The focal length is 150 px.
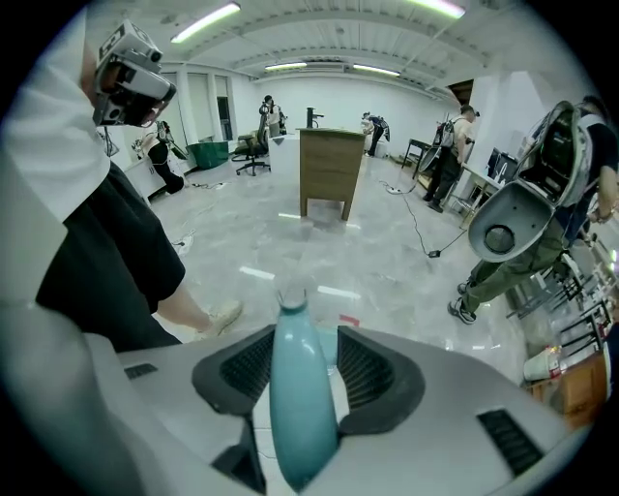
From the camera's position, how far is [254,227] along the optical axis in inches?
49.83

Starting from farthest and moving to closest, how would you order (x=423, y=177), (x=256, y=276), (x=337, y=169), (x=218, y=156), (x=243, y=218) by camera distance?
(x=218, y=156)
(x=423, y=177)
(x=243, y=218)
(x=337, y=169)
(x=256, y=276)

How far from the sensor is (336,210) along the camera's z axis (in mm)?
1490

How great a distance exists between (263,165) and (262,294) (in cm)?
242.5

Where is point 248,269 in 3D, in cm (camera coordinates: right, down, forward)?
(-40.8, 10.9, 95.3)

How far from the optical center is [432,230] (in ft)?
4.472

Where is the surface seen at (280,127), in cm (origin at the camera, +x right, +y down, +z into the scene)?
(-69.3, -323.9, 303.6)

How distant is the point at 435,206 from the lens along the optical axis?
5.663ft

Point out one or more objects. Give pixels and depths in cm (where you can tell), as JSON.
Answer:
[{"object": "teal handle", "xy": [300, 408]}, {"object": "wooden cabinet", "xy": [329, 170], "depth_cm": 104.4}]

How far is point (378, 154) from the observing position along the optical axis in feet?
13.106

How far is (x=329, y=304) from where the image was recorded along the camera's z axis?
80.7cm

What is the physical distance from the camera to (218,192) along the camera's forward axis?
1.803 meters

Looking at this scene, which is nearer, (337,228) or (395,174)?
(337,228)

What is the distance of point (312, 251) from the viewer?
1.083m

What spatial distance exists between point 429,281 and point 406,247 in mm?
360

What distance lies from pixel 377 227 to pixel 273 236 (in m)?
0.978

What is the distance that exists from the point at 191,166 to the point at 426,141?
693.1 cm

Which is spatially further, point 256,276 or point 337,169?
point 337,169
